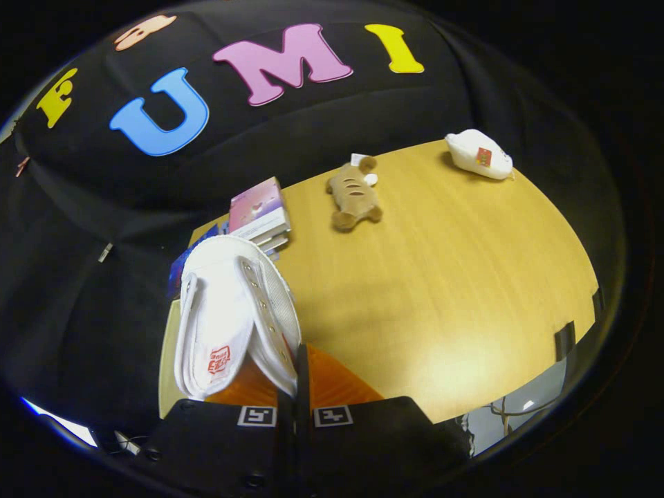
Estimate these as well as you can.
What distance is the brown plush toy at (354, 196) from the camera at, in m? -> roughly 0.52 m
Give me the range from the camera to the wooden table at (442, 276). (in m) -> roughly 0.39 m
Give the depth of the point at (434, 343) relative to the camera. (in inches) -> roughly 13 in
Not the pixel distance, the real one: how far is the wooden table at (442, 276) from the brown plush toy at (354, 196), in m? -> roughly 0.28 m
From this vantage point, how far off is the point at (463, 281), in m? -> roughly 0.37 m
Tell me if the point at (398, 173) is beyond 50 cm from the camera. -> yep
